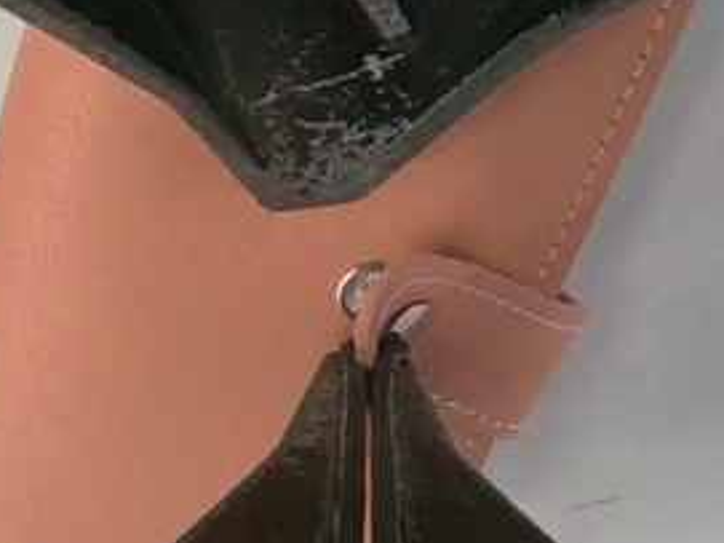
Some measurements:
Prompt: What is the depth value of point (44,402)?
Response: 0.145 meters

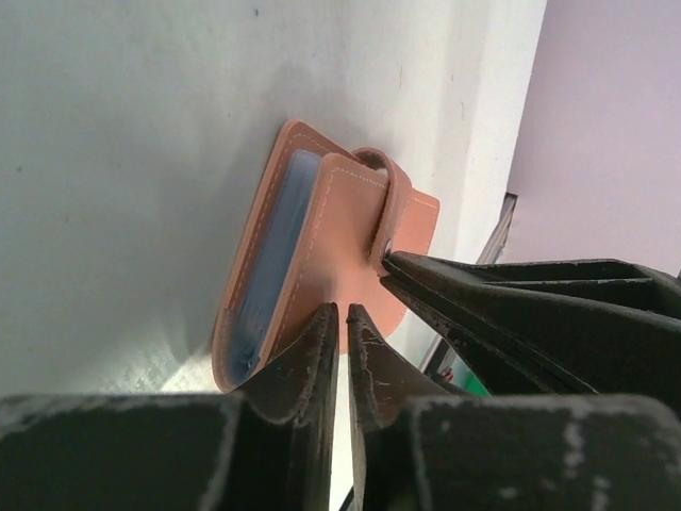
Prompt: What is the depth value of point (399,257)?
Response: 0.153 meters

